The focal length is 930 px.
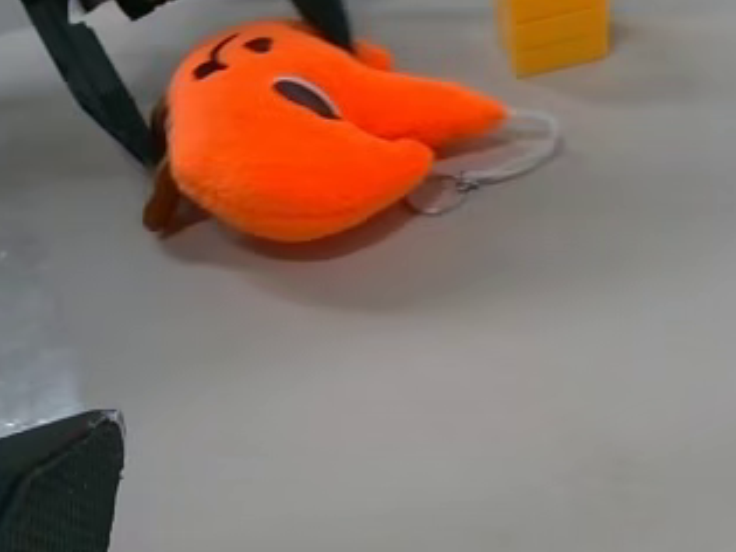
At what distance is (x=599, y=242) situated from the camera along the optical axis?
0.772 feet

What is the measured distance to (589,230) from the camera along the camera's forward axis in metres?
0.24

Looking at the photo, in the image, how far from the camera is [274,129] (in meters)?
0.24

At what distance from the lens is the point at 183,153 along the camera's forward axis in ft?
0.80

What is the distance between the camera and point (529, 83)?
0.969 ft

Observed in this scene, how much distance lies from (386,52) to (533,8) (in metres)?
0.05

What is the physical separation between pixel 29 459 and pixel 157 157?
0.22 metres

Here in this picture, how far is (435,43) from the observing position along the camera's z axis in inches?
12.78

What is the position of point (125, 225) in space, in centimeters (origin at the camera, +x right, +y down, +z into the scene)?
(-7.4, -1.5, 28.2)

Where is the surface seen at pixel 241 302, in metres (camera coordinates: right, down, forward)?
(-0.034, 0.007, 0.244)

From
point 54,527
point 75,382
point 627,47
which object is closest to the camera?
point 54,527

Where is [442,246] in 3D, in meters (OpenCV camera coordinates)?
(0.019, -0.008, 0.245)

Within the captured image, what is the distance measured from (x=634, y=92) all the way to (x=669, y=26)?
1.51 inches

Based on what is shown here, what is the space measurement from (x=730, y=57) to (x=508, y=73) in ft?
0.22

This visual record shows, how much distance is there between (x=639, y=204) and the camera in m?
0.24

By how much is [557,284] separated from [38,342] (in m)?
0.14

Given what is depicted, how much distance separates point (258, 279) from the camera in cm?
25.0

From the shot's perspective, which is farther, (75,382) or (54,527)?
(75,382)

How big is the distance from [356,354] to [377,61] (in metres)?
0.11

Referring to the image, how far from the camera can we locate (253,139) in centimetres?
23.6

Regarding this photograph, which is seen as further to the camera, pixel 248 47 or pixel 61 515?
pixel 248 47

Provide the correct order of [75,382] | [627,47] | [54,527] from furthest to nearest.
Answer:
[627,47], [75,382], [54,527]
